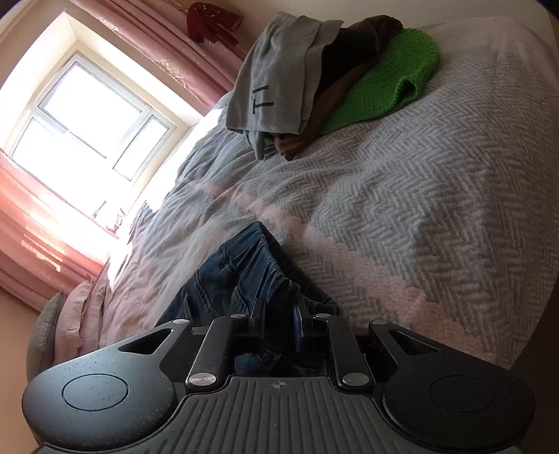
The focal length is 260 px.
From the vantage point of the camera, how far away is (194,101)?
5.644ft

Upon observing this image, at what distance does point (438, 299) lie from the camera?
0.474 feet

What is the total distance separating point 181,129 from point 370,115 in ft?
8.398

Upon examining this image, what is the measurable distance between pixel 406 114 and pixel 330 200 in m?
0.132

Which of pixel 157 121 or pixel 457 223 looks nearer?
pixel 457 223

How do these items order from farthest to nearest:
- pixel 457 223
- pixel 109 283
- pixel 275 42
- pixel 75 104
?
pixel 75 104 > pixel 109 283 > pixel 275 42 > pixel 457 223

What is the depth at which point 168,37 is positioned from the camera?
1.348 m

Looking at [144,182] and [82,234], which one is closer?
[82,234]

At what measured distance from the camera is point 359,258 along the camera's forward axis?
0.213 meters

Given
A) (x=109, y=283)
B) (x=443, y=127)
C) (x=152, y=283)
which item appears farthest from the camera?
(x=109, y=283)

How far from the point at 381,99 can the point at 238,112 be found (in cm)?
29.7

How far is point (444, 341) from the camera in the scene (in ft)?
0.440

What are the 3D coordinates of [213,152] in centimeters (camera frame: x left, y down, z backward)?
(21.2, -29.4, -80.8)

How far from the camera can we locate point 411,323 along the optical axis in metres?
0.148

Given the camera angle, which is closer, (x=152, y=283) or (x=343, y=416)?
(x=343, y=416)

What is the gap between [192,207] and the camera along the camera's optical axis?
62.9 cm

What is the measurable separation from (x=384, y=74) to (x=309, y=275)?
0.983 feet

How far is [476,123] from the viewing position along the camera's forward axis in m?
0.154

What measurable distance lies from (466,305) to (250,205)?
344 millimetres

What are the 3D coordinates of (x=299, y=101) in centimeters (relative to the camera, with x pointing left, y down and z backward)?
(-3.1, -20.6, -34.3)

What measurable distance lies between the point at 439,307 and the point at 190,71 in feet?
6.643

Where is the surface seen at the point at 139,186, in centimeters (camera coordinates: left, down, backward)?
(141.9, -57.5, -237.8)

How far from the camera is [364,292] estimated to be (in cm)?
19.1
